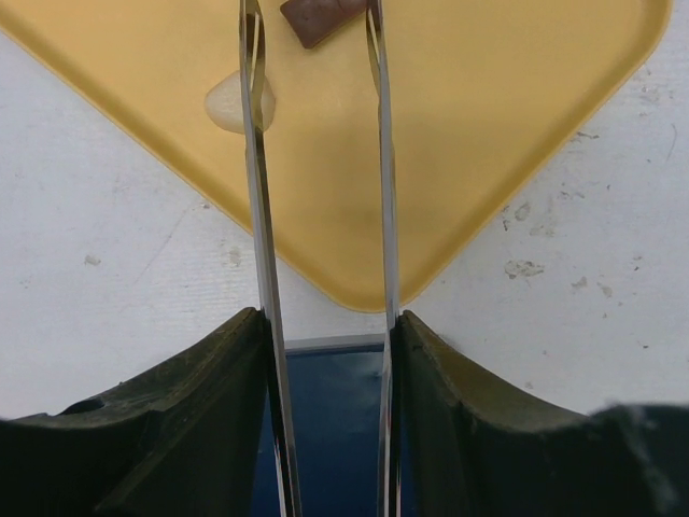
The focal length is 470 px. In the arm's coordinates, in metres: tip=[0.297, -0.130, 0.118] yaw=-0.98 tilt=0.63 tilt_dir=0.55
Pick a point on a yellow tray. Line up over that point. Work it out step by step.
Yellow tray: pixel (507, 67)
Spot straight below the gripper: (331, 246)
Offset right in the image ≈ 0.087 m
Offset up in the image ≈ 0.091 m
Image right, in the arm's axes = (cos(yaw), sin(yaw)) = (cos(-0.98), sin(-0.98)) = (0.557, -0.830)
Image up, in the arm's axes = (-sin(yaw), cos(yaw)) = (0.830, 0.557)
Move = offset right × image right + offset up × image up = 0.087 × (0.557, -0.830) + 0.091 × (0.830, 0.557) = (0.124, -0.022) m
Goal = tip + move = (0.297, -0.130) + (0.124, -0.022) = (0.421, -0.152) m
Length of the move = √(0.124² + (-0.022)²) = 0.126 m
Lined up to begin with (within 0.02 m)? 0.126 ≥ 0.02, so no
